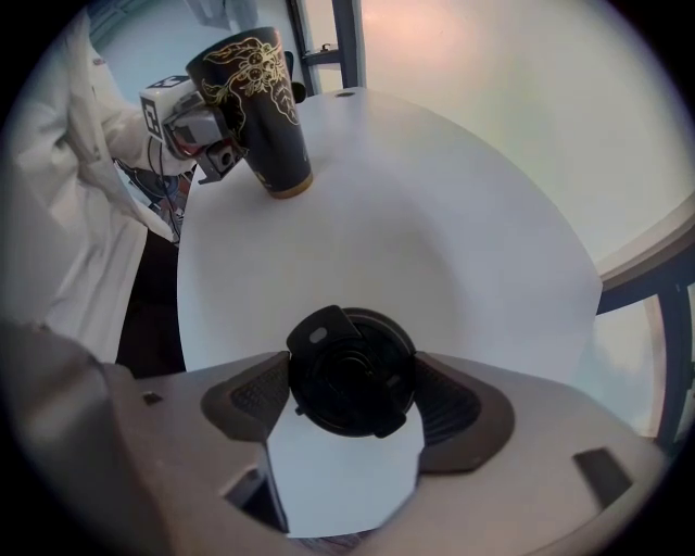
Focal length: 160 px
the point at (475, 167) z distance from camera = 208 millimeters
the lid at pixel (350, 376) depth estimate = 84 millimeters
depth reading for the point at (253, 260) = 170 millimeters
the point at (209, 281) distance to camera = 166 millimeters
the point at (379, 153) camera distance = 227 millimeters
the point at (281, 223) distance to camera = 184 millimeters
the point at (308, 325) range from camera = 98 millimeters
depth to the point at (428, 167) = 210 millimeters
